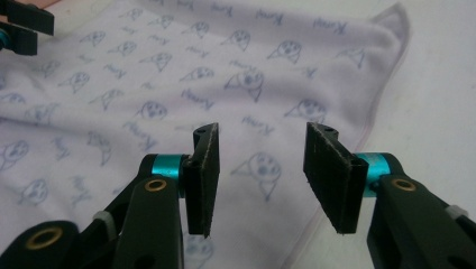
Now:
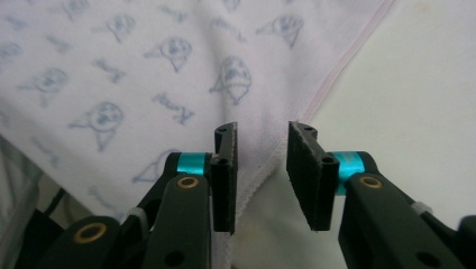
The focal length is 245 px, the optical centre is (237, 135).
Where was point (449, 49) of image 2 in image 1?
out of view
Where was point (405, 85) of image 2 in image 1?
out of view
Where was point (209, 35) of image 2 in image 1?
hidden
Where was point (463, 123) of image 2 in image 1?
out of view
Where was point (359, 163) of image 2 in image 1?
on the gripper
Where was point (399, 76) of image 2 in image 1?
out of view
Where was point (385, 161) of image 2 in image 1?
out of view
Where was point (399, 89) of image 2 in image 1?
out of view
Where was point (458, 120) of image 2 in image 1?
out of view
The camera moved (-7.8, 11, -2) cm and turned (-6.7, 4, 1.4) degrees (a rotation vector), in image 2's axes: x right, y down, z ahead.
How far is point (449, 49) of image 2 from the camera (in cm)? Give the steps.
Match in image 1: out of view, so can't triangulate
Depth by eye ≈ 14.2 cm
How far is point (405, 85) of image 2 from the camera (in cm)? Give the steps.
Match in image 1: out of view, so can't triangulate
Depth by eye ≈ 13.2 cm
